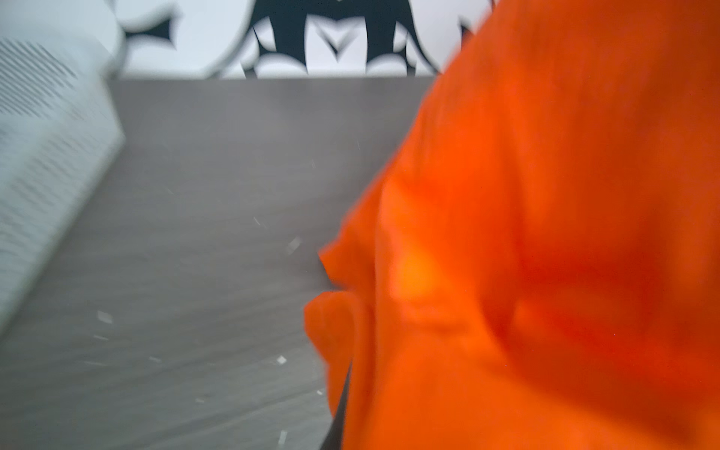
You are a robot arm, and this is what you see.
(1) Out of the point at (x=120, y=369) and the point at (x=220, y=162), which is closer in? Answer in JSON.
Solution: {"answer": "point at (x=120, y=369)"}
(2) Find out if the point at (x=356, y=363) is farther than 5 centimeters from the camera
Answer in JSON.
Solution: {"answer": true}
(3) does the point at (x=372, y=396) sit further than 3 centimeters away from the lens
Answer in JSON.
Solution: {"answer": true}
